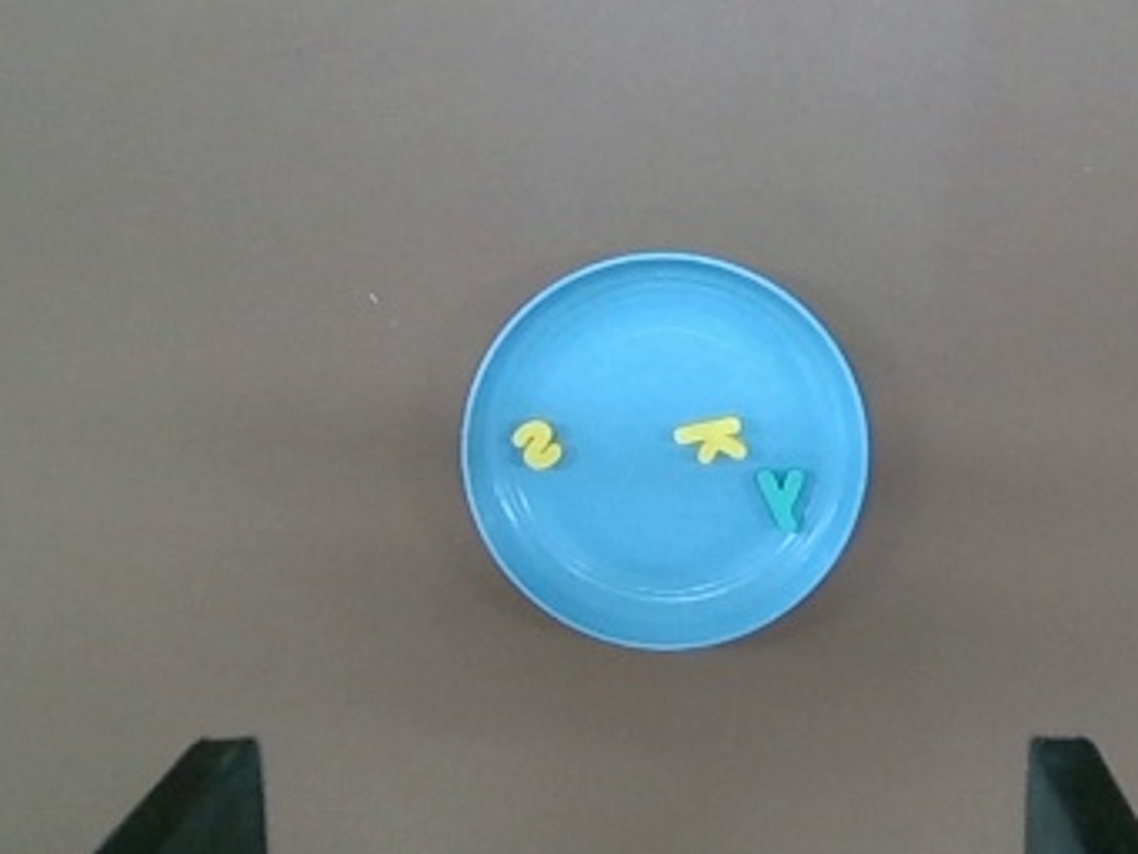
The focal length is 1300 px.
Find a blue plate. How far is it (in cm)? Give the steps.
Pixel: (665, 428)
Edge pixels: (465, 452), (866, 452)
Size in the image = 866 - 465 = 401 px
Physical size: about 19.7 cm
Distance = focal length * physical size / size in the image = 1300 * 19.7 / 401 = 63.9 cm
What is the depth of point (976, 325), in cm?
65.0
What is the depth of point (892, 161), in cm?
64.2
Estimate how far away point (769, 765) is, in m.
0.677
